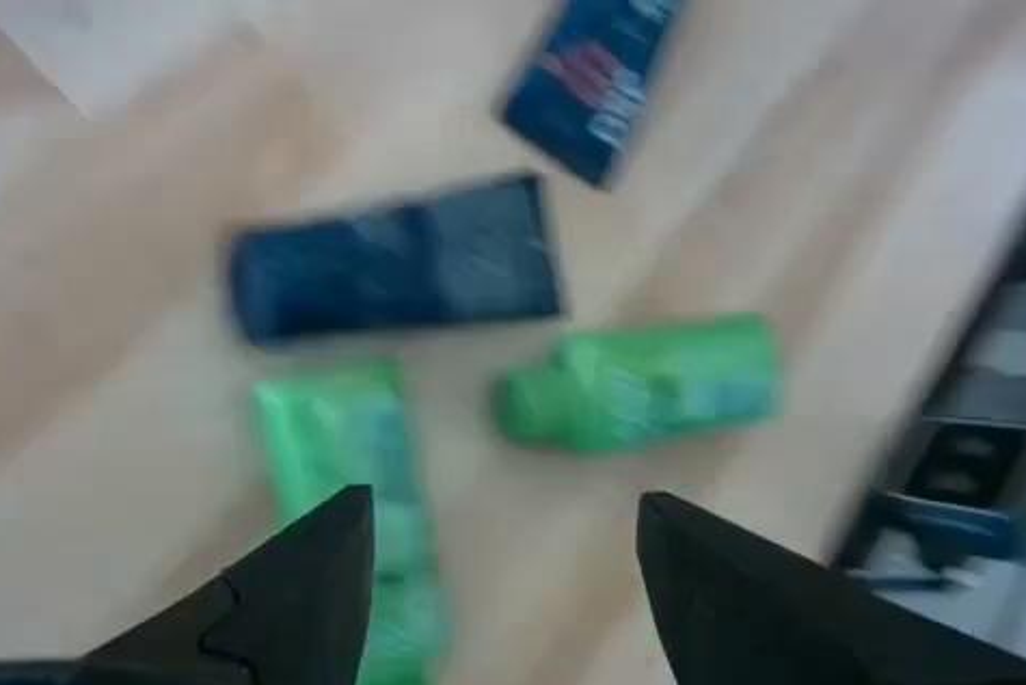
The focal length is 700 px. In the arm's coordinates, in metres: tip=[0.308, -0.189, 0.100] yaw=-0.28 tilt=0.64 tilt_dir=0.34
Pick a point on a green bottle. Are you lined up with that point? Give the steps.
Green bottle: pixel (642, 387)
Where the gripper would land if lowered straight down: (350, 478)
Error right in the image ≈ 0.088 m
Error up in the image ≈ 0.021 m
Image right, in the arm's axes = (cos(yaw), sin(yaw)) = (cos(-0.28), sin(-0.28)) = (0.961, -0.276)
Image up, in the arm's axes = (-sin(yaw), cos(yaw)) = (0.276, 0.961)
Move = error right × image right + error up × image up = 0.088 × (0.961, -0.276) + 0.021 × (0.276, 0.961) = (0.090, -0.004) m
New position = tip + move = (0.308, -0.189) + (0.090, -0.004) = (0.398, -0.193) m
Length of the move = √(0.090² + (-0.004)²) = 0.090 m
Lined up (within 0.02 m)? 0.090 ≥ 0.02, so no
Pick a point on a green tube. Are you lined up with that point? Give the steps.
Green tube: pixel (331, 413)
Where the gripper would land if lowered straight down: (350, 478)
Error right in the image ≈ -0.004 m
Error up in the image ≈ 0.014 m
Image right, in the arm's axes = (cos(yaw), sin(yaw)) = (cos(-0.28), sin(-0.28)) = (0.961, -0.276)
Image up, in the arm's axes = (-sin(yaw), cos(yaw)) = (0.276, 0.961)
Move = error right × image right + error up × image up = -0.004 × (0.961, -0.276) + 0.014 × (0.276, 0.961) = (0.000, 0.015) m
New position = tip + move = (0.308, -0.189) + (0.000, 0.015) = (0.308, -0.174) m
Length of the move = √(0.000² + 0.015²) = 0.015 m
Lined up (within 0.02 m)? 0.015 < 0.02, so yes
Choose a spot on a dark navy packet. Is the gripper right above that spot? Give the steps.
Dark navy packet: pixel (435, 260)
Where the gripper would land if lowered straight down: (350, 478)
Error right in the image ≈ 0.023 m
Error up in the image ≈ 0.053 m
Image right, in the arm's axes = (cos(yaw), sin(yaw)) = (cos(-0.28), sin(-0.28)) = (0.961, -0.276)
Image up, in the arm's axes = (-sin(yaw), cos(yaw)) = (0.276, 0.961)
Move = error right × image right + error up × image up = 0.023 × (0.961, -0.276) + 0.053 × (0.276, 0.961) = (0.037, 0.045) m
New position = tip + move = (0.308, -0.189) + (0.037, 0.045) = (0.345, -0.144) m
Length of the move = √(0.037² + 0.045²) = 0.058 m
Lined up (within 0.02 m)? 0.058 ≥ 0.02, so no
